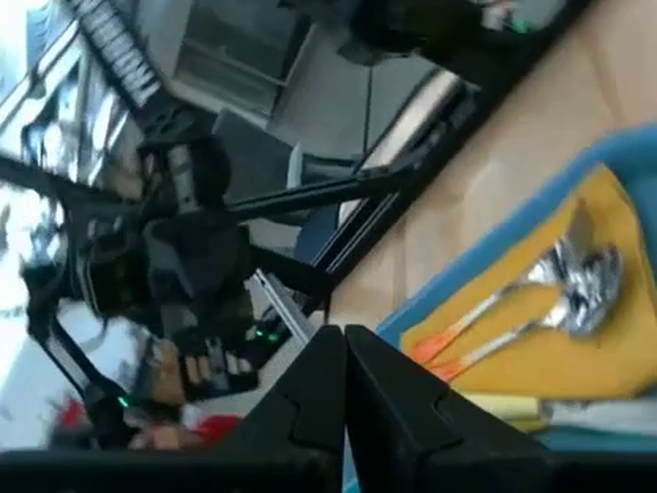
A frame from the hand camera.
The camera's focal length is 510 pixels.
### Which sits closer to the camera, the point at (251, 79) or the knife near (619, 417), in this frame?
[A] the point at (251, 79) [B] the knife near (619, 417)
B

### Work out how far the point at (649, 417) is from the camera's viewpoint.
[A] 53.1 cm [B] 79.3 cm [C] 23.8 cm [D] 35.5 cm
C

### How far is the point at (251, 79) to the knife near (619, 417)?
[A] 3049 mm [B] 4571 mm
B

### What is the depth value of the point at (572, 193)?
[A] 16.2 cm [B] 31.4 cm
B

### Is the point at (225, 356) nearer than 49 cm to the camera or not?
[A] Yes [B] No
A

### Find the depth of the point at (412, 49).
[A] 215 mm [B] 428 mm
B

